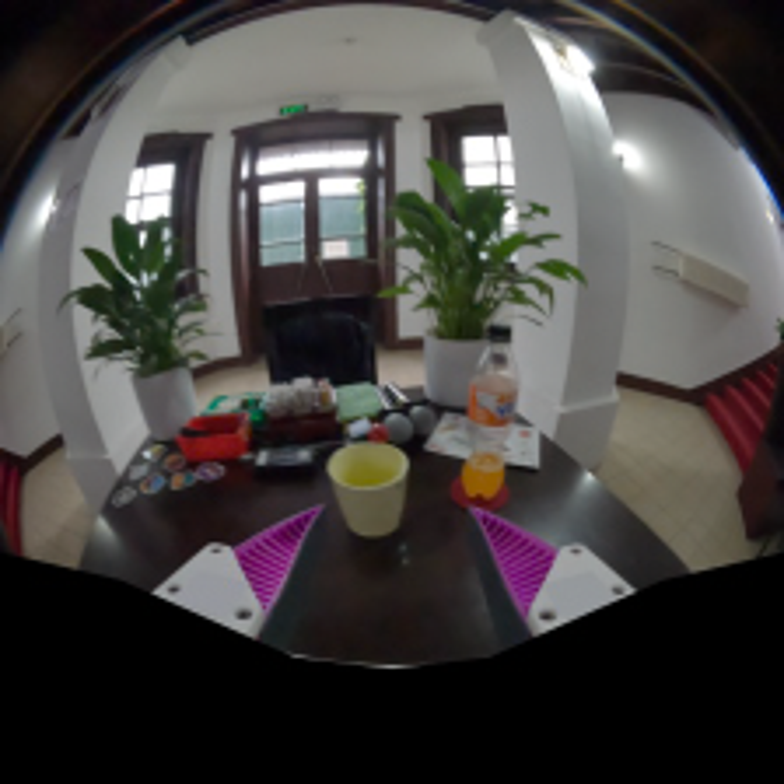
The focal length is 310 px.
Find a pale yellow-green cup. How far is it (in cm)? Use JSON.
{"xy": [365, 495], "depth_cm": 31.8}
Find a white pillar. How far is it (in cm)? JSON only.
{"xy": [565, 411], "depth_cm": 118.1}
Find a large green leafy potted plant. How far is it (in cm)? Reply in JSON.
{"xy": [467, 274], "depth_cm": 63.1}
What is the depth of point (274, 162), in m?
2.794
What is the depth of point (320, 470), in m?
0.492
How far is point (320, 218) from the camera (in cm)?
327.6
